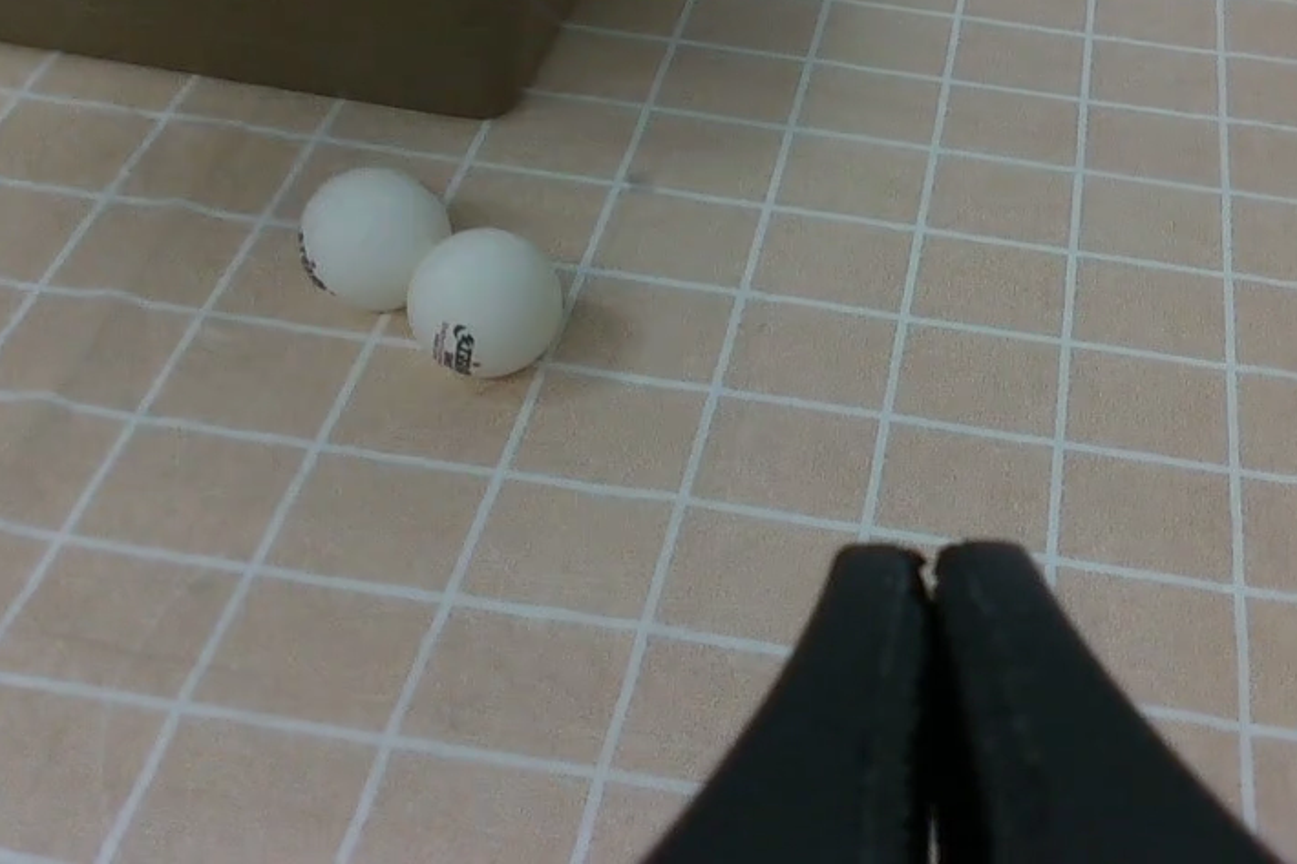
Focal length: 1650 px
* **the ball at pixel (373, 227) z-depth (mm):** 449
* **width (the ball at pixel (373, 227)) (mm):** 35
